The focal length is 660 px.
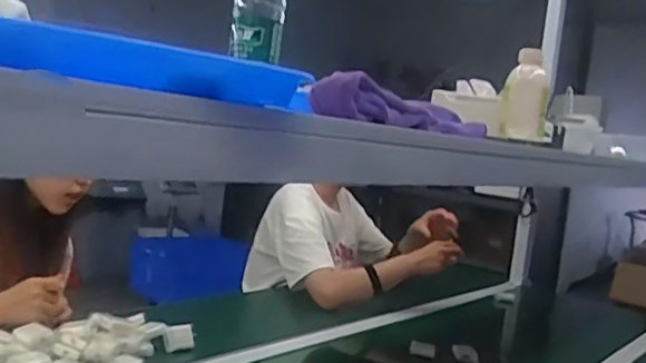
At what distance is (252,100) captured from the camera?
496 millimetres

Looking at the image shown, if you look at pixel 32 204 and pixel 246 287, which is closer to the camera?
pixel 32 204

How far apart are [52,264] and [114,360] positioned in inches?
14.22

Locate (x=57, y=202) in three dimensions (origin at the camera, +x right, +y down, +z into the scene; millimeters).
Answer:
(-484, 38, 1201)

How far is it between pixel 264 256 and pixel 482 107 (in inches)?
30.66

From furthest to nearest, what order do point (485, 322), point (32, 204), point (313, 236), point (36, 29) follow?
1. point (485, 322)
2. point (313, 236)
3. point (32, 204)
4. point (36, 29)

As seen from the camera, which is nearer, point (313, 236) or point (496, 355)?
point (313, 236)

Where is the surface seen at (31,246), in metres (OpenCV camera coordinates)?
(-0.535, 0.120, 1.211)

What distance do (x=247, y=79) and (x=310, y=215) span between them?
124.2cm

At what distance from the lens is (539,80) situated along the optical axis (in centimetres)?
109.6

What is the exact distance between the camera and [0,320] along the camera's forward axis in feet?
3.484

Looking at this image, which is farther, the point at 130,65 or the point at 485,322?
the point at 485,322

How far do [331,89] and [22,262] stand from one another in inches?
30.39

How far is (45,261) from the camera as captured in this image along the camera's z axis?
125.3cm

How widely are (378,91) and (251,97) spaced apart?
0.883ft

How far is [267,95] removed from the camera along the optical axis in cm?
49.6

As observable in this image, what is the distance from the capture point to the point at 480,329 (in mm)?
1987

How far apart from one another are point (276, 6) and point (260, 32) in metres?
0.043

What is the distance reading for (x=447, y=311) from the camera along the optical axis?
1887mm

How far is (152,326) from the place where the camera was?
1137 millimetres

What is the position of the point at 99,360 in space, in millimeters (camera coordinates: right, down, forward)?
(-334, 268, 986)

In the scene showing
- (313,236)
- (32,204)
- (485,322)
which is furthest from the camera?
(485,322)

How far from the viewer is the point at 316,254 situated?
160.1 centimetres
